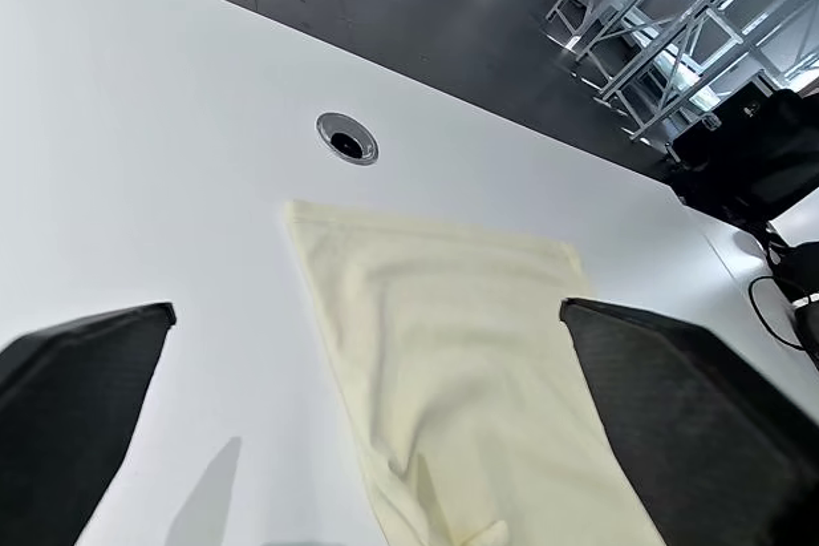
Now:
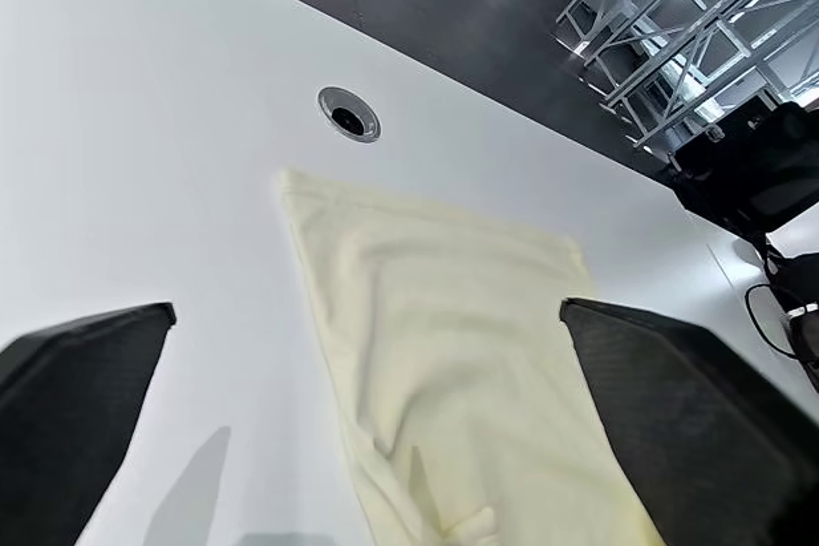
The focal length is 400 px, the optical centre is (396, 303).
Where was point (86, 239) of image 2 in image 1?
[107, 284]
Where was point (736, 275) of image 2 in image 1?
[738, 268]
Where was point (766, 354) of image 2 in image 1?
[771, 346]
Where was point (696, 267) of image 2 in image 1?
[696, 263]
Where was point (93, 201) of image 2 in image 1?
[111, 245]
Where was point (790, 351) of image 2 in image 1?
[796, 342]
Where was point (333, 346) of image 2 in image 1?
[345, 370]
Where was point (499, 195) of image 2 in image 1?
[497, 207]
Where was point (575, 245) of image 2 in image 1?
[574, 250]
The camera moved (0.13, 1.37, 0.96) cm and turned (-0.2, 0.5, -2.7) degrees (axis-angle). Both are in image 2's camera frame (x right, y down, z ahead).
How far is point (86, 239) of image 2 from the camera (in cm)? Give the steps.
Same point in image 1: (107, 284)
Lens distortion: small
Corrected for the turn = (107, 284) rotated by (0.2, -0.5, 2.7) degrees = (103, 269)
Disparity in y = 269 - 239 = 30 px
Pixels from centre = 269 - 303 = -34 px
Depth = (focal length · move down - pixels from centre · move ahead) / disparity = (400 · 1.37 - (-34) · 0.96) / 30 = (548 - (-32.64)) / 30 = 580.64 / 30 = 19.4 cm
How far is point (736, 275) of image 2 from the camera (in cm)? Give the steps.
Same point in image 1: (738, 268)
Lens distortion: small
Corrected for the turn = (738, 268) rotated by (0.2, -0.5, 2.7) degrees = (733, 283)
Disparity in y = 283 - 275 = 8 px, too small to triangulate
Depth ≈ 74.0 cm
